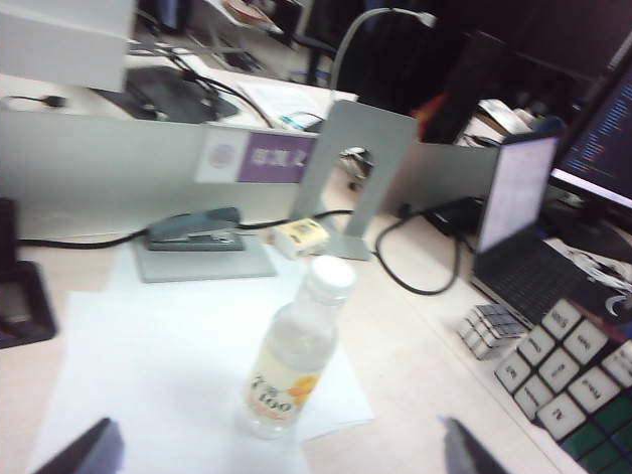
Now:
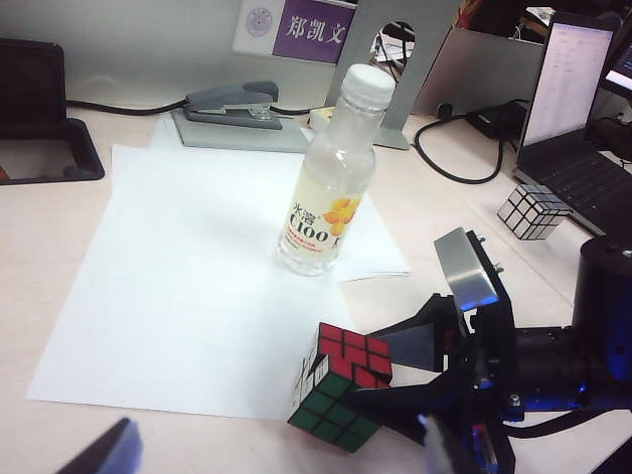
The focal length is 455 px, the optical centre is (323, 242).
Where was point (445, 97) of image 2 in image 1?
[404, 198]
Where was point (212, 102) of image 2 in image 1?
[174, 232]
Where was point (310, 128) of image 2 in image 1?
[273, 245]
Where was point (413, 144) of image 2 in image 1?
[374, 252]
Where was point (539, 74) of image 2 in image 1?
[491, 186]
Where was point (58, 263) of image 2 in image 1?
[4, 459]
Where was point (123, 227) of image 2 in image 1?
[74, 402]
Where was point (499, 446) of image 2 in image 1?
out of view
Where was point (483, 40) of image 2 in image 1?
[439, 150]
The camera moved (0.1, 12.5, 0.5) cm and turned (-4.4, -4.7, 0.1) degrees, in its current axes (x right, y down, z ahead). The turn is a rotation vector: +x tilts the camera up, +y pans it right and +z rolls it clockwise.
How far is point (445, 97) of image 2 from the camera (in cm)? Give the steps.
In image 1: (404, 198)
Lens distortion: small
Without the rotation = (404, 198) rotated by (4.4, 4.7, -0.1) degrees = (444, 161)
Parallax in y = 161 - 97 = 64 px
Pixels from centre = 161 - 242 = -81 px
Depth = (focal length * move down - pixels from centre * move ahead) / parallax = (455 * 12.5 - (-81) * 0.5) / 64 = (5687.5 - (-40.5)) / 64 = 5728 / 64 = 89.5 cm
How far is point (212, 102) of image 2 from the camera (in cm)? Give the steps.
In image 1: (174, 232)
Lens distortion: small
Without the rotation = (174, 232) rotated by (4.4, 4.7, -0.1) degrees = (214, 198)
Parallax in y = 198 - 102 = 96 px
Pixels from centre = 198 - 242 = -44 px
Depth = (focal length * move down - pixels from centre * move ahead) / parallax = (455 * 12.5 - (-44) * 0.5) / 96 = (5687.5 - (-22)) / 96 = 5709.5 / 96 = 59.5 cm
